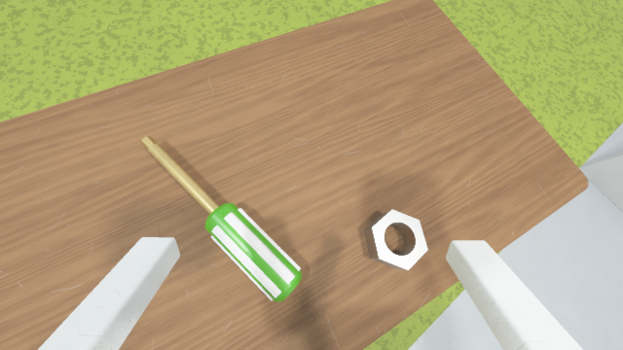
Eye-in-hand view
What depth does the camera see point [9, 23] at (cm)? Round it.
23
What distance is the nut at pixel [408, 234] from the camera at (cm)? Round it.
19
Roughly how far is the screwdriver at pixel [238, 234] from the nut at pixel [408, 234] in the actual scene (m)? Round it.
0.13
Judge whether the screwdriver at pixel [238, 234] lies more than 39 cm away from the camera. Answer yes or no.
no
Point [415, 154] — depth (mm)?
231
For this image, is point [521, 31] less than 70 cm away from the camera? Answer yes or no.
yes
